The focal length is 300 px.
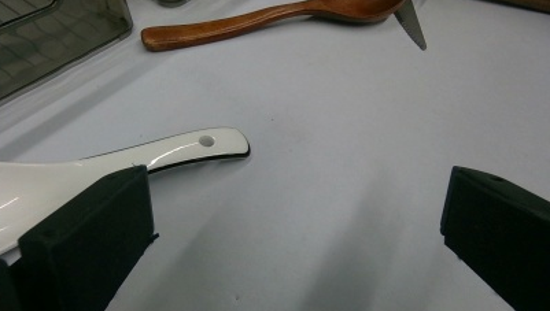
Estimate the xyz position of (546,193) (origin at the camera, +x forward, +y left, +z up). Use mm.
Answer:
(147, -132, -19)

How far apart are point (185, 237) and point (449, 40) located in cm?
21.8

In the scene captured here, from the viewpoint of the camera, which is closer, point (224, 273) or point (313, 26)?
point (224, 273)

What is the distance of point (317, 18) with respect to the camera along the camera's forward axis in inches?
8.15

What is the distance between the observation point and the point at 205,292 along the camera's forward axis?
0.342 ft

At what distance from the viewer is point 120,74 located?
157mm

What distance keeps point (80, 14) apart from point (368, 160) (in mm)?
160

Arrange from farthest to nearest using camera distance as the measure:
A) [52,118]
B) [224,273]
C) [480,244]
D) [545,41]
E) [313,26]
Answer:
[545,41]
[313,26]
[52,118]
[224,273]
[480,244]

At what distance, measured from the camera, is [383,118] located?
0.16 metres

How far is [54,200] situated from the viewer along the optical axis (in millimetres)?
106

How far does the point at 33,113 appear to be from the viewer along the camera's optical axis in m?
0.14

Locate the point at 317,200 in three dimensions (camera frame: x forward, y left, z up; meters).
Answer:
(0.130, -0.018, -0.020)

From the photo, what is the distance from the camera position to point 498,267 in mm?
68

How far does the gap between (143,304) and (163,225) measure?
0.03m

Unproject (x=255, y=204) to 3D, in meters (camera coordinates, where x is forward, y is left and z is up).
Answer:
(0.125, 0.008, -0.021)

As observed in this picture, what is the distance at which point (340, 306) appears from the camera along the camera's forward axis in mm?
107

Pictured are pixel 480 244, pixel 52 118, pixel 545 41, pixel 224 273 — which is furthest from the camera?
pixel 545 41

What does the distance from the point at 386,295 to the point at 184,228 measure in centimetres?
8.1

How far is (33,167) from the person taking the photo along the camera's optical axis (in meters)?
0.11

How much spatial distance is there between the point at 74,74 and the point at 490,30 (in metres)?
0.28

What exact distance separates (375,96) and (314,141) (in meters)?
0.05

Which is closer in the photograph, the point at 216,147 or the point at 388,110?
the point at 216,147

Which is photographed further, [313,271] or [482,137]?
[482,137]
